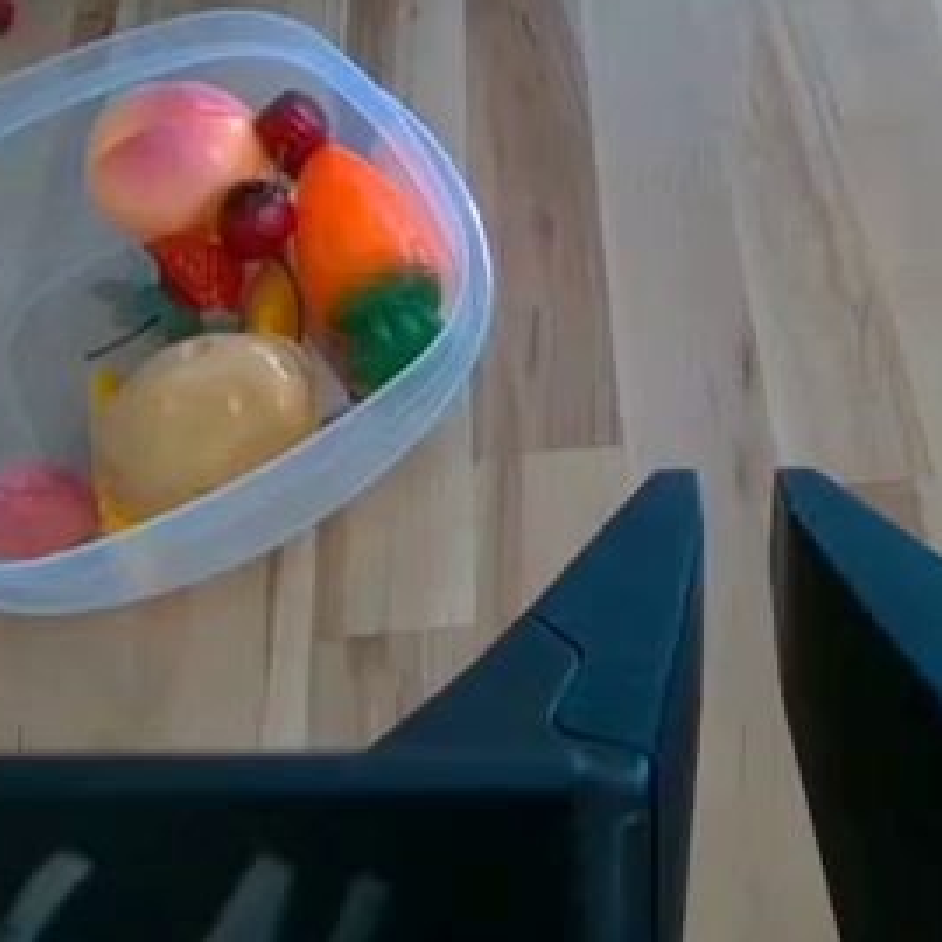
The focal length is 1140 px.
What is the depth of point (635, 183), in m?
0.386
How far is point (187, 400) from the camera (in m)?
0.286
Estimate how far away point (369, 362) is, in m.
0.313
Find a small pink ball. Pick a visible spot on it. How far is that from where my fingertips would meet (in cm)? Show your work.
Where the fingertips would meet: pixel (743, 518), depth ≈ 10.9 cm
Small pink ball: pixel (173, 148), depth ≈ 33.3 cm
Ahead = object depth − fingertip depth = 33.3 − 10.9 = 22.4 cm
Right of the fingertips ≈ -14.6 cm
Down from the fingertips ≈ -7.0 cm
Total distance = √(ahead² + right² + down²) = √(22.4² + (-14.6)² + (-7.0)²) = 27.6 cm
